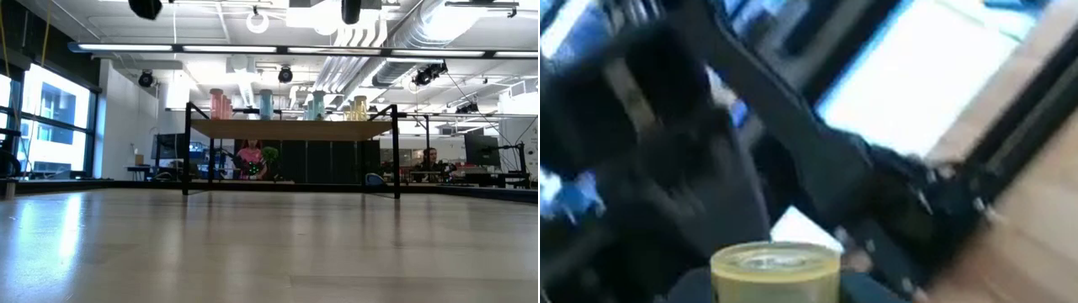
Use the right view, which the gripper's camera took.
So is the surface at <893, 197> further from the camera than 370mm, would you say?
yes

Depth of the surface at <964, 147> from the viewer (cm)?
roughly 72.5cm

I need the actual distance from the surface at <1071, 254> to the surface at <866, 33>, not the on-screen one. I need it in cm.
roughly 54.8cm

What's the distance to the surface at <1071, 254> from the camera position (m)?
roughly 0.513m

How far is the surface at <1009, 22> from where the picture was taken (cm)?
roughly 280.8cm

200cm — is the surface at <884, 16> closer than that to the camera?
yes

